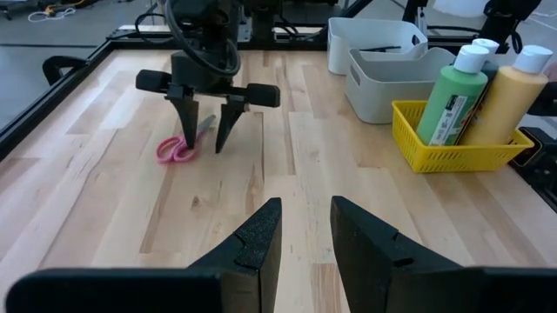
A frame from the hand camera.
Tell me the distance from the viewpoint to pixel (145,130). Give it in mm.
Approximately 451 mm.
Does pixel (54,53) fall at a range of less than 1000 mm from the camera? Yes or no?
No.
Could you estimate how far pixel (251,218) is from the camera (mm)?
Approximately 84 mm.
